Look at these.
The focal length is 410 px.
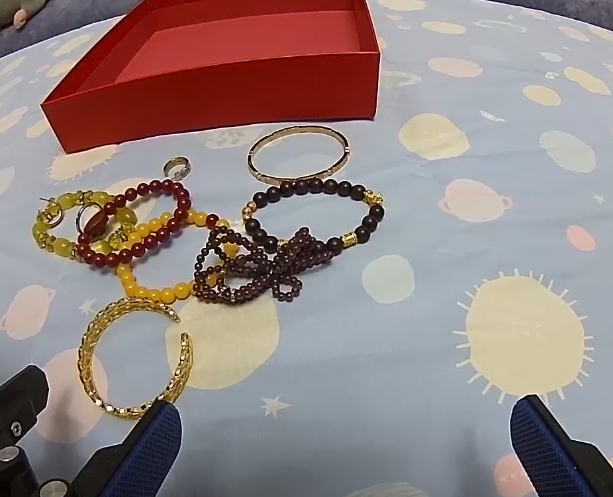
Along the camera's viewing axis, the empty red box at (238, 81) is 24.3 cm out.
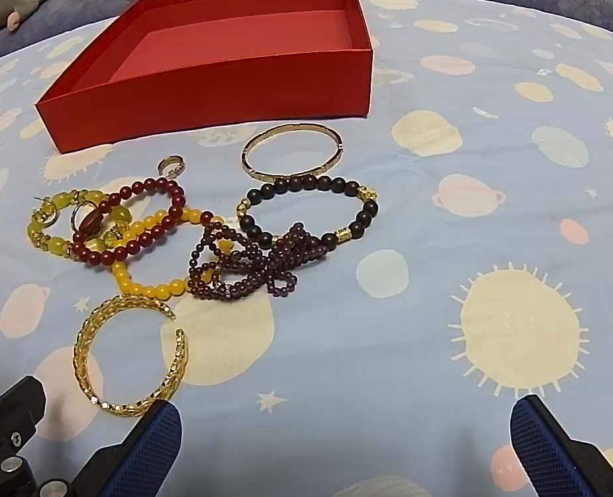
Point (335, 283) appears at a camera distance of 18.6 cm.
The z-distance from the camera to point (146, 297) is 18.4 cm.
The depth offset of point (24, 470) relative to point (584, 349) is -7.5 cm.
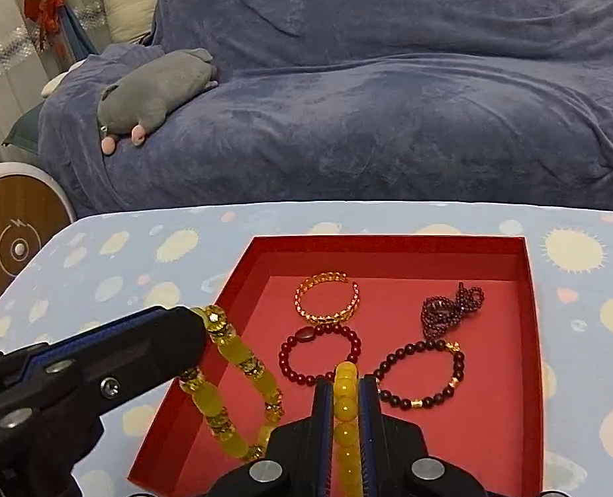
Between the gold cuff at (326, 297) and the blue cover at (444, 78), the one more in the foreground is the gold cuff.
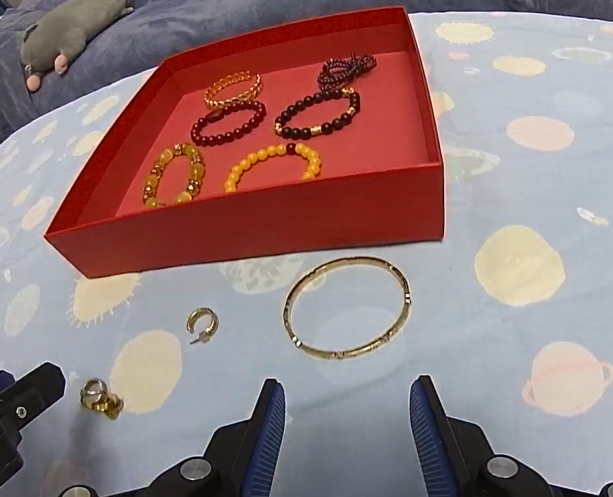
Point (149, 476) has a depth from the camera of 16.3 cm.
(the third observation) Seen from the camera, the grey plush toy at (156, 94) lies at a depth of 109.1 cm.
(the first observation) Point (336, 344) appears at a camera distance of 16.9 cm.
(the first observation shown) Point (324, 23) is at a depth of 38.8 cm.
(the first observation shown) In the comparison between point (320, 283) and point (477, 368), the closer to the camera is point (477, 368).
